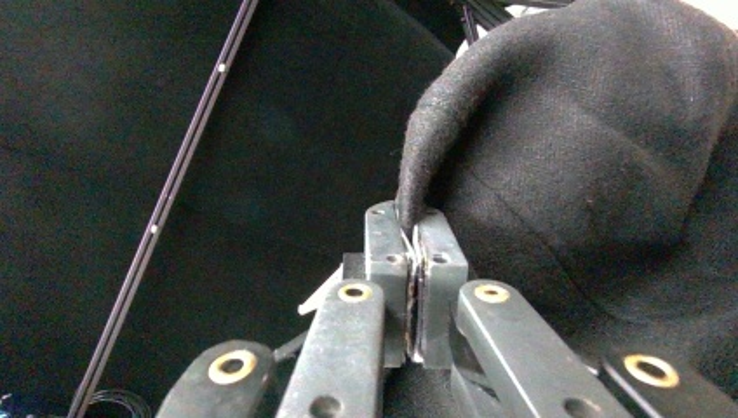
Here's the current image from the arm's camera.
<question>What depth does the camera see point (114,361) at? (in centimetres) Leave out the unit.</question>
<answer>116.9</answer>
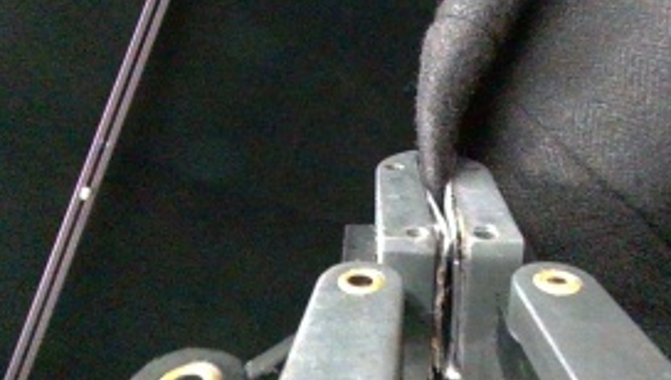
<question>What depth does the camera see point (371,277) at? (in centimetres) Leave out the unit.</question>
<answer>7.7</answer>
